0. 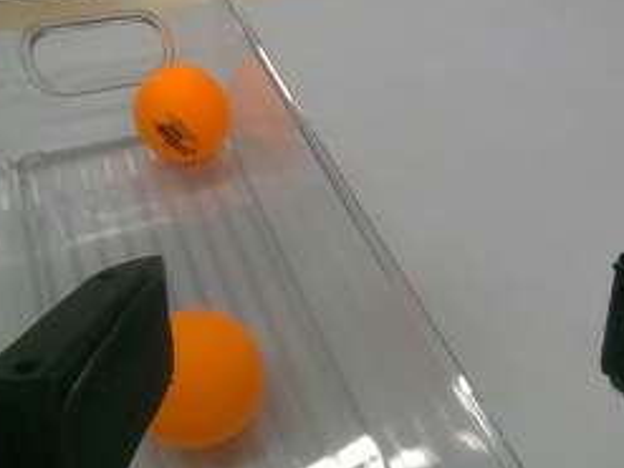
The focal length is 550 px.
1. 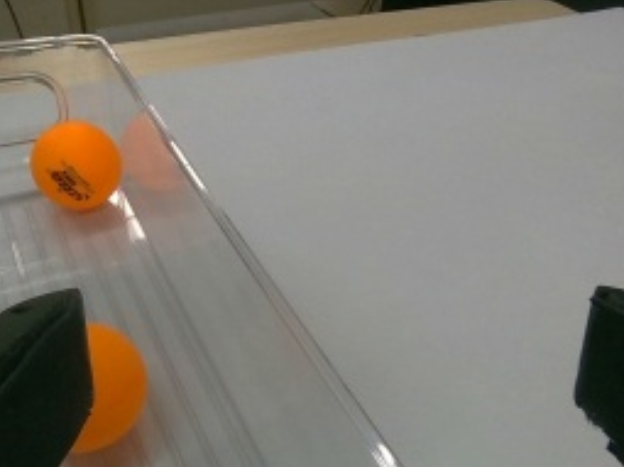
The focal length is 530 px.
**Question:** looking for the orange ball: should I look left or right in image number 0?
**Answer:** left

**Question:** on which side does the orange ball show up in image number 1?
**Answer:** left

